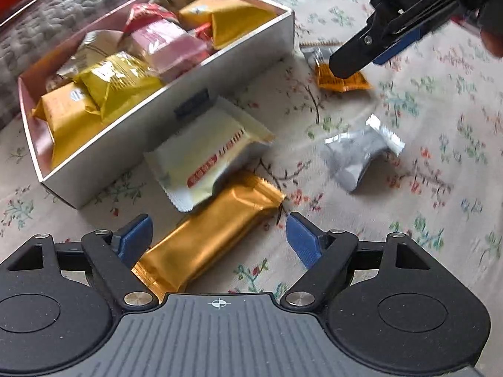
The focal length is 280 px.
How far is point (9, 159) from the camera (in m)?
0.243
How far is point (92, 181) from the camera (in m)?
0.190
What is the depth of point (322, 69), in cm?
22.2
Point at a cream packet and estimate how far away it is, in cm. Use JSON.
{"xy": [208, 151], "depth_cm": 19.4}
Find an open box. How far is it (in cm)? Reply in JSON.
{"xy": [131, 148], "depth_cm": 19.8}
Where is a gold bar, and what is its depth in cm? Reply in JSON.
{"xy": [241, 211], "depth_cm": 17.0}
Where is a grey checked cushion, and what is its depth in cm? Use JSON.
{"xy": [16, 25], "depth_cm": 30.2}
